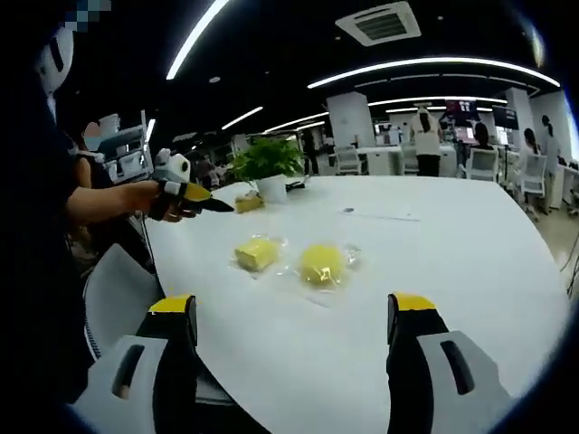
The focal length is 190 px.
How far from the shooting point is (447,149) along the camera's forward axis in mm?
2019

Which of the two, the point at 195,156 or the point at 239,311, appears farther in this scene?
the point at 195,156

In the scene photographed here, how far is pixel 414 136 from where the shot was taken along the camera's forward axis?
2.065 m

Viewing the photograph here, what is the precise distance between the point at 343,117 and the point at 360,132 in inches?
27.30

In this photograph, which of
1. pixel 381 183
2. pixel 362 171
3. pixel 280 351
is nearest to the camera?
pixel 280 351

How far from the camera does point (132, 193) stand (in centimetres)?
28.8

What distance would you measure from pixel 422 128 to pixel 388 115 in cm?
401.9

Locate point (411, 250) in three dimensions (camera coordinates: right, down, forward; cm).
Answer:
(25.6, 7.9, 34.7)

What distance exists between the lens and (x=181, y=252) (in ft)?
1.934

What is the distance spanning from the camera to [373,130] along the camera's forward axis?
514.5 cm

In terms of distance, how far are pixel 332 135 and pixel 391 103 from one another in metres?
2.406

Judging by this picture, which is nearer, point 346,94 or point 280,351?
point 280,351

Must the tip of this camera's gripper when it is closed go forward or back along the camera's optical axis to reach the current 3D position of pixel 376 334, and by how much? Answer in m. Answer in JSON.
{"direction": "forward", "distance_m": 0.072}

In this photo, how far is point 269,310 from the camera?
294 millimetres

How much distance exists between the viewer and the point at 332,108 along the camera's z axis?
508.1 cm

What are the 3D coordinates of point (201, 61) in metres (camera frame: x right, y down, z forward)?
(-1.376, -2.343, 1.974)

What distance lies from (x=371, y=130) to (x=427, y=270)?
5.947m

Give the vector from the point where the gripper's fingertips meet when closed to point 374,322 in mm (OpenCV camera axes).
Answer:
(106, 98, 94)

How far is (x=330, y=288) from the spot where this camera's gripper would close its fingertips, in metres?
0.210

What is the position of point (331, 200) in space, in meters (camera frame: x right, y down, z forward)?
(0.169, -0.058, 0.792)

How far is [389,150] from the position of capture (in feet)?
9.018

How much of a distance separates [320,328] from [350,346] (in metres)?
0.055

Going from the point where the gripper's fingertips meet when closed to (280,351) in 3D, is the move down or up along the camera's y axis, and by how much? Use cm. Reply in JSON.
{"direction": "down", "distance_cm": 13.2}

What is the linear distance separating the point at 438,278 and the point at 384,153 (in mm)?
3034

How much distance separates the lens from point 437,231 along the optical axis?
0.379 metres

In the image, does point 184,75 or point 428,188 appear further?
point 184,75

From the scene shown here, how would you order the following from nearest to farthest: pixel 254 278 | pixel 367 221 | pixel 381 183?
pixel 254 278, pixel 367 221, pixel 381 183
